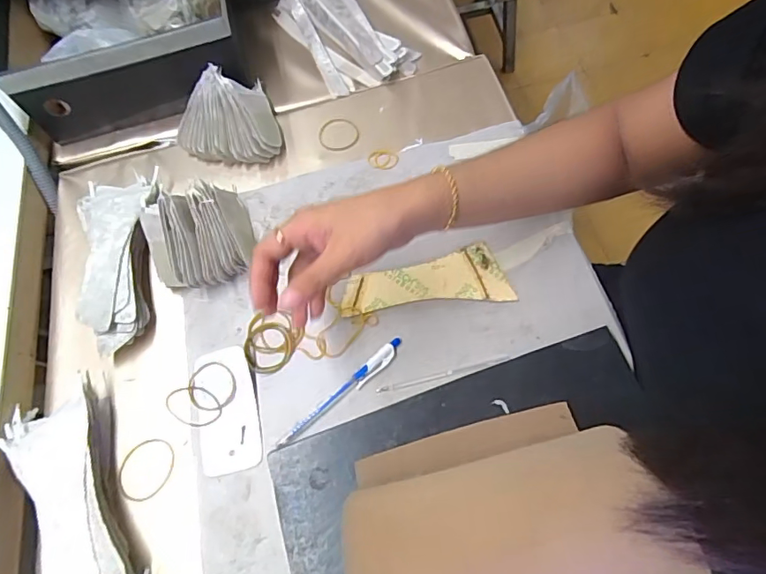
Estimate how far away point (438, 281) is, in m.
0.474
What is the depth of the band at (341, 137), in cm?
56.6
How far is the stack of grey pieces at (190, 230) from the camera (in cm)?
49.3
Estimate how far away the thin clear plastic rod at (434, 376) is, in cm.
43.9
